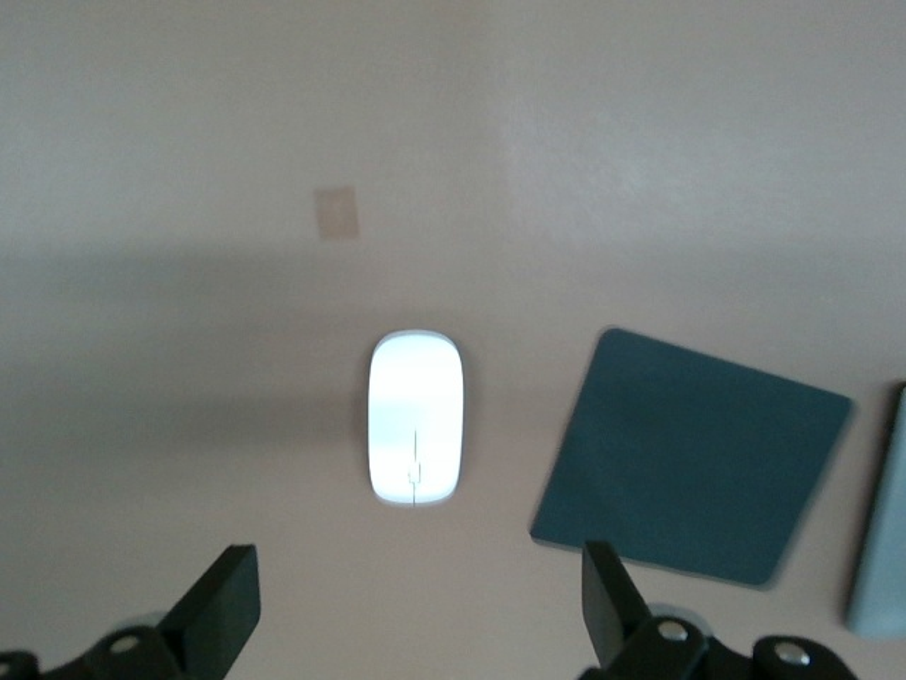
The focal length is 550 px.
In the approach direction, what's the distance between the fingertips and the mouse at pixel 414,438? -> 17.8cm
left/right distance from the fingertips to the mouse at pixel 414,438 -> 1.7cm to the left
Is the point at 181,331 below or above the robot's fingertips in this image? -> above
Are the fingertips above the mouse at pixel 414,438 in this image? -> no
